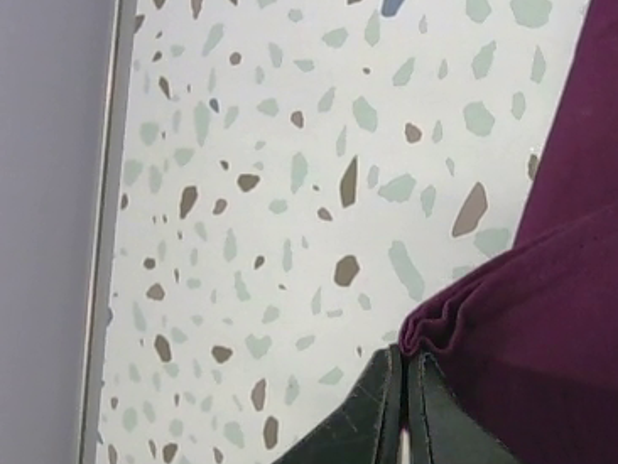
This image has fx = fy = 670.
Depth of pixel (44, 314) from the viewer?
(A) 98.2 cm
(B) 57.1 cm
B

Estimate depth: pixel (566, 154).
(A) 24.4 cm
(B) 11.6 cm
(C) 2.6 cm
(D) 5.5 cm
A

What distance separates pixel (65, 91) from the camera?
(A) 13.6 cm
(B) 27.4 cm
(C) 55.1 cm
C

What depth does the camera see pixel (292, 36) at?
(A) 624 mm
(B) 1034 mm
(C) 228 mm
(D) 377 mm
D

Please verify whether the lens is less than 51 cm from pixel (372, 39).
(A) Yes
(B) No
A

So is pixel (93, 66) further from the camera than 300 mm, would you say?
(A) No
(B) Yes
B

